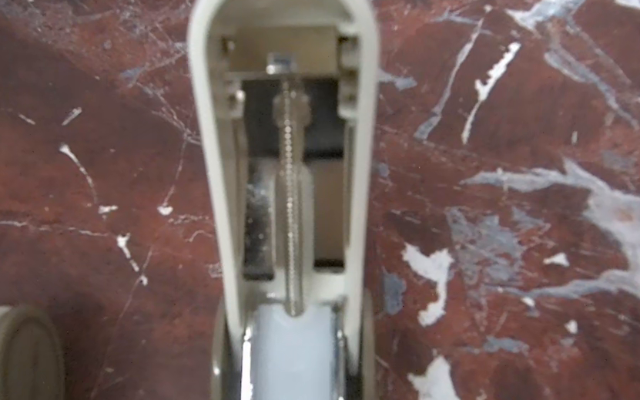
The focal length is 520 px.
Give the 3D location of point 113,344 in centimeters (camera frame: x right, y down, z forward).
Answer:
(-4.6, 3.0, 11.1)

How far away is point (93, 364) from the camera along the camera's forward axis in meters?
0.11

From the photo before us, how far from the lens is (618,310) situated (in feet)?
0.37

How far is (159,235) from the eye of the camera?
12.1 cm

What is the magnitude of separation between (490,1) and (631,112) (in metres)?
0.04

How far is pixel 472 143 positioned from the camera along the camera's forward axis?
130 mm

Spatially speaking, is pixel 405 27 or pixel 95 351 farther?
pixel 405 27

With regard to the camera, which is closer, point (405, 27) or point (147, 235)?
point (147, 235)

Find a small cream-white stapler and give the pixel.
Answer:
(286, 18)

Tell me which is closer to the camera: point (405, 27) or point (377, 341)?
point (377, 341)

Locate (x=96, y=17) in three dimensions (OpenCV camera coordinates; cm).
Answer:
(-6.5, -4.9, 14.8)

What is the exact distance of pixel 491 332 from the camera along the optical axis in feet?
0.37

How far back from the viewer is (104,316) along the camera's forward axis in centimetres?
11.4

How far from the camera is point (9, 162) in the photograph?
13.0cm

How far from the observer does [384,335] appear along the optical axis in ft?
0.37

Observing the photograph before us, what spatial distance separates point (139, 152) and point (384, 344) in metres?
0.07

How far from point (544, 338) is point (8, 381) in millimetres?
105
